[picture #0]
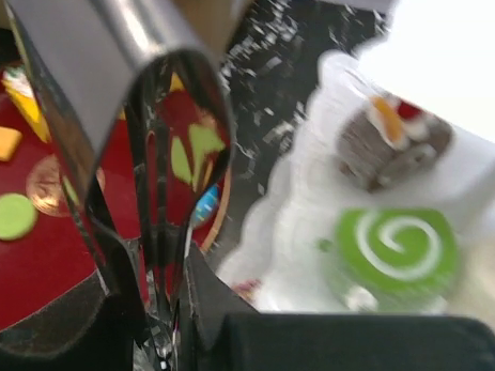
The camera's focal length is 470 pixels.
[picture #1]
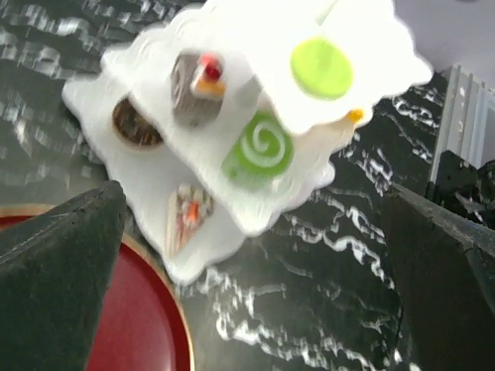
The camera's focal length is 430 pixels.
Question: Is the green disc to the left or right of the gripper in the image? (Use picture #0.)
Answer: Left

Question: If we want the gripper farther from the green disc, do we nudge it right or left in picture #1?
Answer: Left

